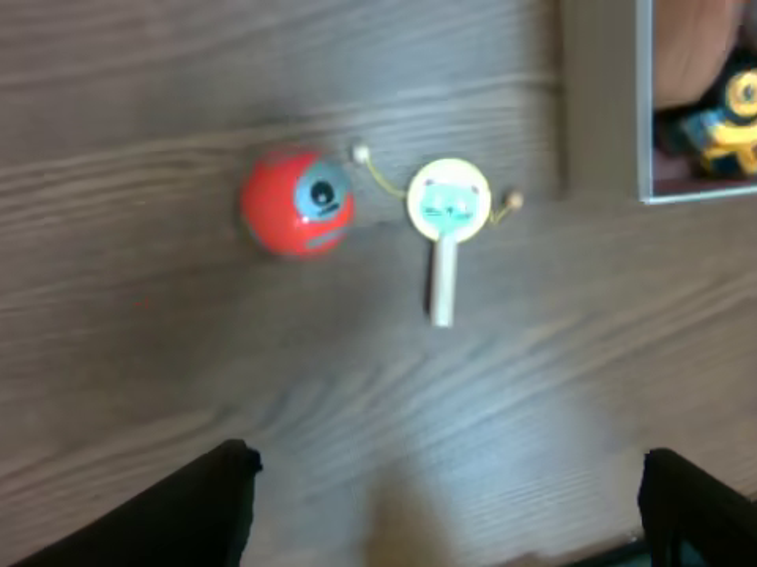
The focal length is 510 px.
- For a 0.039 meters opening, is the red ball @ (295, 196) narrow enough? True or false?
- false
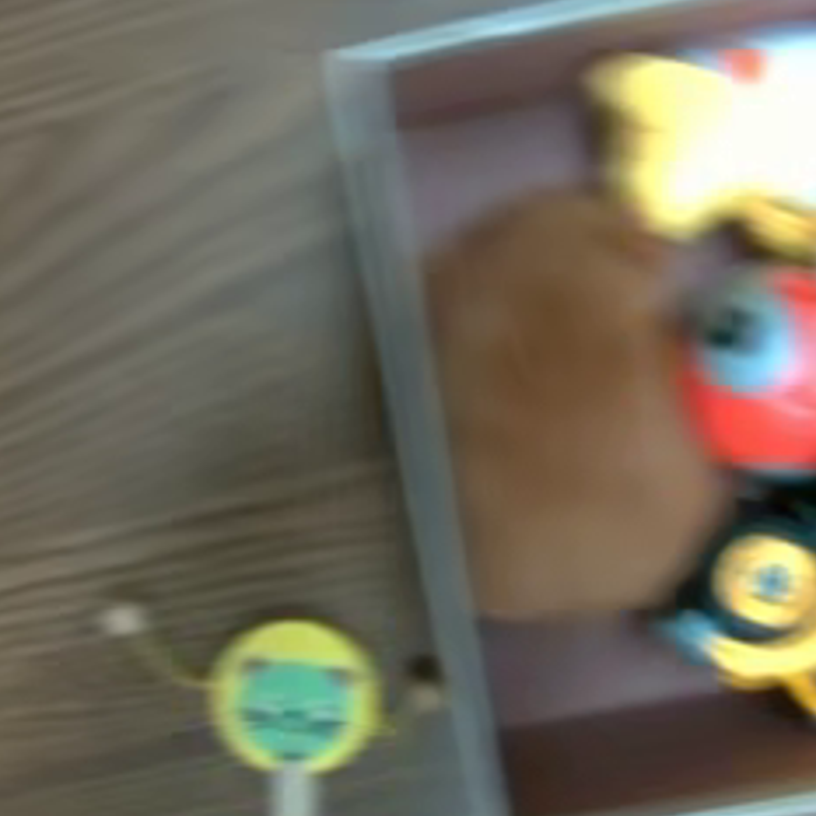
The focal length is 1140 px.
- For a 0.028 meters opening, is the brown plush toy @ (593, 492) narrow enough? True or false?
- false
